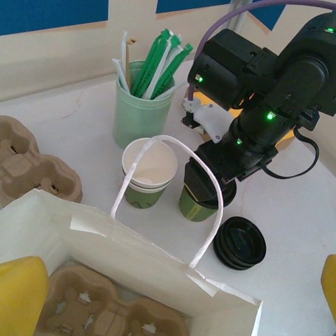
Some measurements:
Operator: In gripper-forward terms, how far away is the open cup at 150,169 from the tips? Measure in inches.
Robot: 12.6 in
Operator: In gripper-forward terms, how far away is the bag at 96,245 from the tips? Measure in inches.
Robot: 6.6 in
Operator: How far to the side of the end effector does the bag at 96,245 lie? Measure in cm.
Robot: 9.5 cm left
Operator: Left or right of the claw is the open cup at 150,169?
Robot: left
